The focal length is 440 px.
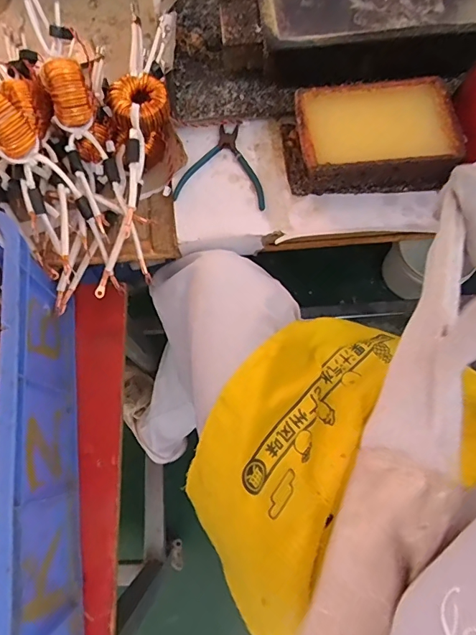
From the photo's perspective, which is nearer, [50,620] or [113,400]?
[50,620]

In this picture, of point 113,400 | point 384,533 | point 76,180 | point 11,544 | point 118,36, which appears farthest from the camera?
point 118,36

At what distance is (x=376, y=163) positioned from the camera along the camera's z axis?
1.761 ft

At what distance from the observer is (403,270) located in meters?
1.272

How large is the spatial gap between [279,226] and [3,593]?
0.473 meters

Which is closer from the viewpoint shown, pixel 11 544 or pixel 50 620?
pixel 11 544

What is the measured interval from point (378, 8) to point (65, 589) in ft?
2.771

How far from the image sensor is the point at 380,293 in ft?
4.427

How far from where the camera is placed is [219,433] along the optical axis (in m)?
0.479

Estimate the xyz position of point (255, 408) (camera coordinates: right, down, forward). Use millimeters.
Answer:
(17, 92, 465)

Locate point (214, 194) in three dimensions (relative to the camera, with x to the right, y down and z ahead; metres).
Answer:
(-0.034, -0.175, 0.602)

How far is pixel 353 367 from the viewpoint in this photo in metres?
0.521

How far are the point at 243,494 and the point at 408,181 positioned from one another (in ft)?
1.436

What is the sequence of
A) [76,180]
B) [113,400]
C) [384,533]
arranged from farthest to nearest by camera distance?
[113,400]
[76,180]
[384,533]

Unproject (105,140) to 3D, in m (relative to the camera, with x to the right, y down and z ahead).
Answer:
(-0.184, -0.248, 0.577)

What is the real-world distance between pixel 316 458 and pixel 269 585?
0.122 m

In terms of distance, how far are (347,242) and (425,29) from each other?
1.012ft

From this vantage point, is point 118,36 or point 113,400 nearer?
point 113,400

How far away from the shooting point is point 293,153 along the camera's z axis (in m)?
0.608

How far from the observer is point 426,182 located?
58.3cm

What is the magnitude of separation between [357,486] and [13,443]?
0.981 ft

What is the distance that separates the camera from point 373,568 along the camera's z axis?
0.919 feet

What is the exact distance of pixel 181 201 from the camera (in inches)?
23.33
